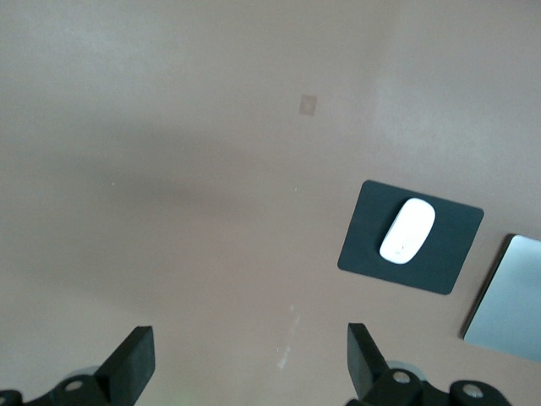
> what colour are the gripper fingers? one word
Black
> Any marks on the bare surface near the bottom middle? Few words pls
Yes, faint whitish streaks
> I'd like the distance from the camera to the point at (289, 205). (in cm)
about 54.6 centimeters
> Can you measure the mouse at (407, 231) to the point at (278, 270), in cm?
about 22.5 centimeters
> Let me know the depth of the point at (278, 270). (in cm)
about 57.5 centimeters
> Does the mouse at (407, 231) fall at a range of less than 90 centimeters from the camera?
yes
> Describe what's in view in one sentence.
A white computer mouse sits on a dark mouse pad on a plain pale surface, with a flat silvery-blue object at the right edge and black gripper parts along the bottom.
